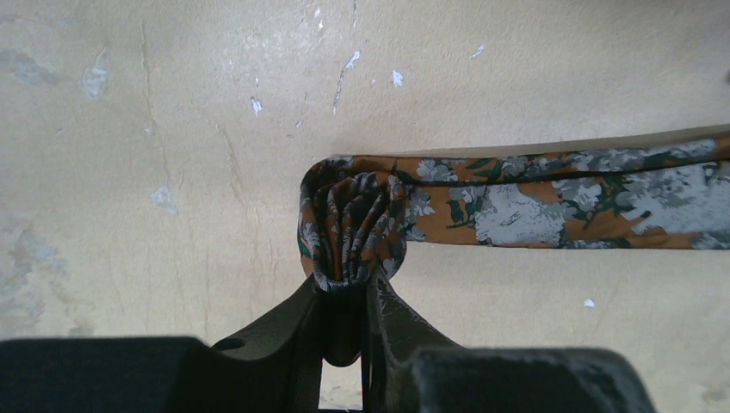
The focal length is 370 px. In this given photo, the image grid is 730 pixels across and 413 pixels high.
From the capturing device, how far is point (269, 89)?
17.9 cm

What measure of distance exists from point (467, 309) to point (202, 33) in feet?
0.666

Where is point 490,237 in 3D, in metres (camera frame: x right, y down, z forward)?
(0.060, 0.013, 0.185)

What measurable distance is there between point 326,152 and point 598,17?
0.434 feet

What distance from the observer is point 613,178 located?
0.165m

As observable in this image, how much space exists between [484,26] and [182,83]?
14.6 centimetres

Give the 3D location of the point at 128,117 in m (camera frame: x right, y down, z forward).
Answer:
(-0.129, -0.049, 0.195)

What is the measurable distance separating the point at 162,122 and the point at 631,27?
22.3cm

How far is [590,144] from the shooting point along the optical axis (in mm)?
171

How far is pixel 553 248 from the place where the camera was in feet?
0.608

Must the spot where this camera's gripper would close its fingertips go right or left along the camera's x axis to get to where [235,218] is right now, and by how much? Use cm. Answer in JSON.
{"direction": "left", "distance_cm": 7.1}

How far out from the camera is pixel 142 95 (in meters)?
0.189

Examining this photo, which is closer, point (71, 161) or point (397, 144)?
point (397, 144)

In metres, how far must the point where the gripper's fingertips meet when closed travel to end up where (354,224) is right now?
0.019

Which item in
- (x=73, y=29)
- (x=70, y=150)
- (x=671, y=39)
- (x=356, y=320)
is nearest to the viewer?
(x=356, y=320)

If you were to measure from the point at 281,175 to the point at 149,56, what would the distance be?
0.280ft

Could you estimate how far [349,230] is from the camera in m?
0.147

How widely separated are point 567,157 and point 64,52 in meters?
0.251

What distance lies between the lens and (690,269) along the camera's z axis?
19.2 centimetres

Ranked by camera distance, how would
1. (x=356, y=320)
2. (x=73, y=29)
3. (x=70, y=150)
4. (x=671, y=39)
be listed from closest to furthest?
(x=356, y=320) → (x=671, y=39) → (x=73, y=29) → (x=70, y=150)

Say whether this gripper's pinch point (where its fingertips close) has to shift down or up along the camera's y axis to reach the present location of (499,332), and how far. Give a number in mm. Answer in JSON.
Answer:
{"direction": "down", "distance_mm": 50}

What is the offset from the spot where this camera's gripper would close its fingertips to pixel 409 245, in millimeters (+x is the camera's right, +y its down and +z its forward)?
(29, -5, 58)

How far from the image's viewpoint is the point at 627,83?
159mm

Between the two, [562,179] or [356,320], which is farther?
[562,179]

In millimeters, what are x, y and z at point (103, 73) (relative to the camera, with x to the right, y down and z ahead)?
(-136, -70, 187)

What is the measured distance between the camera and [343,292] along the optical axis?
0.399 ft
